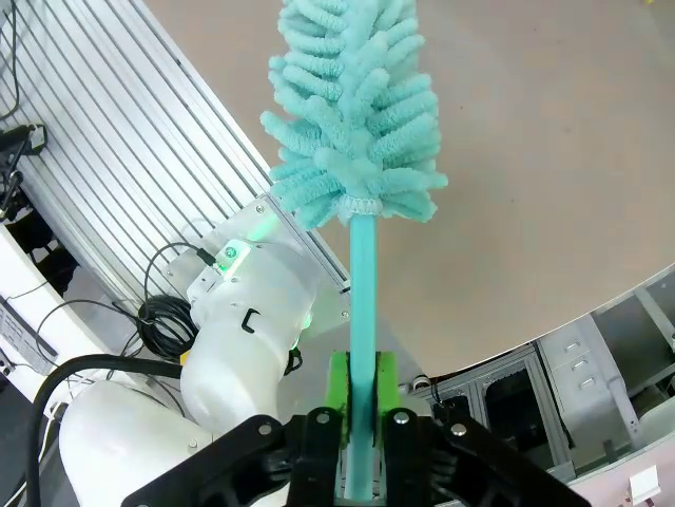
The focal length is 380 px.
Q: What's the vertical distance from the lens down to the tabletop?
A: About 33.5 cm.
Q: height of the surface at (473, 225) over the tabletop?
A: About 0.0 cm.
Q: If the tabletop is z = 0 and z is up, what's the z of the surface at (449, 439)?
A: About 27.8 cm.
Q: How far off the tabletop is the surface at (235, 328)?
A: About 3.8 cm.
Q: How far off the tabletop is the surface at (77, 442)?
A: About 23.4 cm.
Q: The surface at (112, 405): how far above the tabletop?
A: About 19.0 cm.
